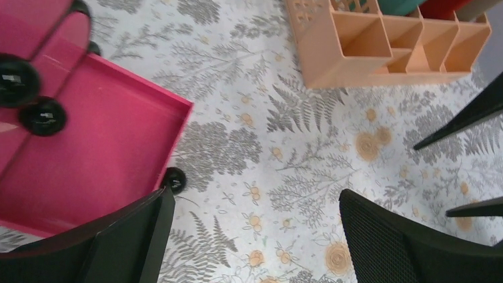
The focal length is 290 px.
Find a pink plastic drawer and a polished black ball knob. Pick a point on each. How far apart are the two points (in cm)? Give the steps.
Pink plastic drawer: pixel (83, 171), depth ≈ 28.7 cm
Polished black ball knob: pixel (42, 116), depth ≈ 20.6 cm
Difference in the image plane ≈ 4.8 cm
Depth difference = 28.7 - 20.6 = 8.1 cm
Total distance = √(difference in the image plane² + depth difference²) = √(4.8² + 8.1²) = 9.4 cm
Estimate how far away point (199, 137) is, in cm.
34.9
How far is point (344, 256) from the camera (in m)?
0.384
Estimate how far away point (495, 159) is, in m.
0.547
